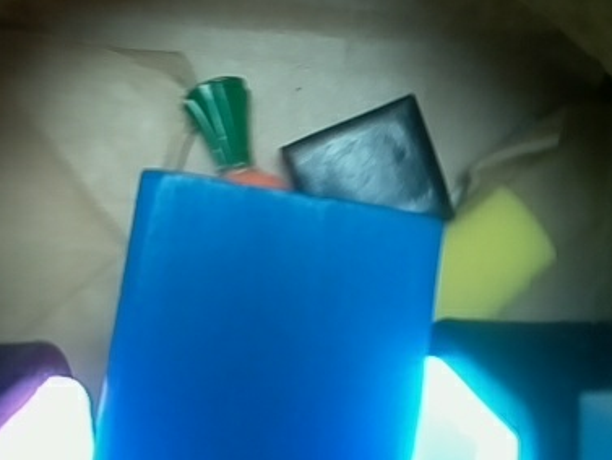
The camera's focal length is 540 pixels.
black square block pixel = (x=369, y=160)
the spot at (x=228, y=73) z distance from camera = 191mm
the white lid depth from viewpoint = not in view
